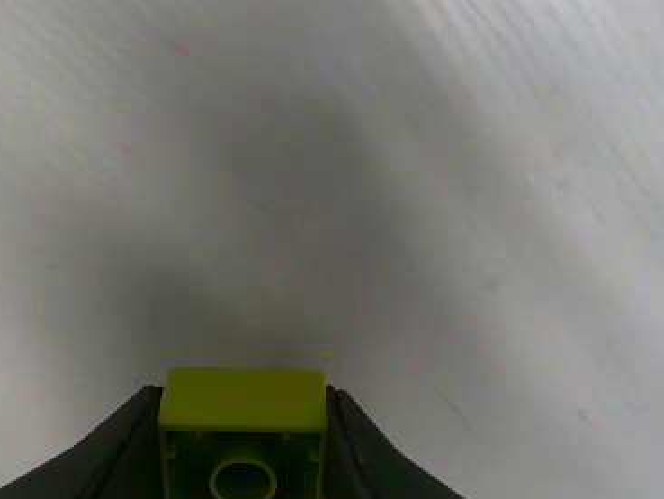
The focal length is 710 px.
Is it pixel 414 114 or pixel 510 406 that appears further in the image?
pixel 510 406

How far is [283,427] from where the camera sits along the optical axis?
0.410 ft

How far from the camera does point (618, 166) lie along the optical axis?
0.137 meters

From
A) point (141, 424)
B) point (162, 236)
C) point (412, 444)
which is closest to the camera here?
point (141, 424)

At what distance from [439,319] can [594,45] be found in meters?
0.058

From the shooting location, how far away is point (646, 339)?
0.152m

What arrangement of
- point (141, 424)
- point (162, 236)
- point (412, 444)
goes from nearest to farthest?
point (141, 424)
point (162, 236)
point (412, 444)

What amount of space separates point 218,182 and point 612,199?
75mm

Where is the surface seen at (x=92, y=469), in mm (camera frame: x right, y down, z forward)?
(-33, 30, 92)

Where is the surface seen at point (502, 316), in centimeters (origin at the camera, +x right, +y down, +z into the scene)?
(3.5, 1.4, 14.9)

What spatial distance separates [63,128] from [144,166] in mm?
16

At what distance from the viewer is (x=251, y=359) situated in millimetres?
152

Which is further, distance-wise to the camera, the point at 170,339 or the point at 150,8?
the point at 170,339

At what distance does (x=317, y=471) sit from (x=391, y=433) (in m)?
0.035

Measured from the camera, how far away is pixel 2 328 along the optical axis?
0.485 ft

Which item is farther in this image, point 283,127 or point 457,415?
point 457,415

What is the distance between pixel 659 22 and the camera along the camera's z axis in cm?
12.7

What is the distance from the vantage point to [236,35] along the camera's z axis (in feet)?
0.412

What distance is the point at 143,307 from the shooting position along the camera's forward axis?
0.480 feet

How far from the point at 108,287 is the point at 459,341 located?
0.246 feet

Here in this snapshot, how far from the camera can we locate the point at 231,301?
0.146 m

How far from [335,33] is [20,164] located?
6.4 cm

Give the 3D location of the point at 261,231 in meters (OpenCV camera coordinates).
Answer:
(-0.014, -0.003, 0.140)
